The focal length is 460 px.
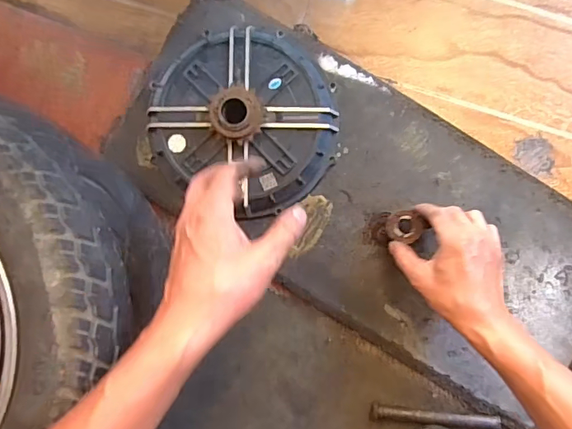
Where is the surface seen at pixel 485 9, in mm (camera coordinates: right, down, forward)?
(258, -263, 586)

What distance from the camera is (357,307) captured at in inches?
20.88

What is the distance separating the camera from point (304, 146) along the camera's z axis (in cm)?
52.0

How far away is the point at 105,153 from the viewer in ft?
1.840

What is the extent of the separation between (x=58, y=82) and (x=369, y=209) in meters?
0.392

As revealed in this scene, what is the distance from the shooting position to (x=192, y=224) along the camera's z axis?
0.337 metres

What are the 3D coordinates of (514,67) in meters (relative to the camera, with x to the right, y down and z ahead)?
(0.300, -0.192, 0.585)

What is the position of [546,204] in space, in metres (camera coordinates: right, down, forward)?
(0.303, -0.011, 0.508)

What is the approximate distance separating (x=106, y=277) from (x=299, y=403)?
0.298 meters

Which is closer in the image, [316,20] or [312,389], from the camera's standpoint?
[312,389]

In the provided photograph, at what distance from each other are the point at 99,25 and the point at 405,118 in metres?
0.416

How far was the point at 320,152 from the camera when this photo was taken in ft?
1.721

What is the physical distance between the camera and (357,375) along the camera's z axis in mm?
530

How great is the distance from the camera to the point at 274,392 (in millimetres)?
540

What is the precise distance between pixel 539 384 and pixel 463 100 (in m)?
0.369

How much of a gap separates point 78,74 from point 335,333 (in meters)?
0.423

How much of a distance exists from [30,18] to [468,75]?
529 mm

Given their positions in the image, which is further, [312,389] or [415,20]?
[415,20]

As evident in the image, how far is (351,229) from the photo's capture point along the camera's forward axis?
536mm

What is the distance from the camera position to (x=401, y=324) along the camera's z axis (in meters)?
0.522

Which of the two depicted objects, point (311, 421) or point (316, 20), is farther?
point (316, 20)
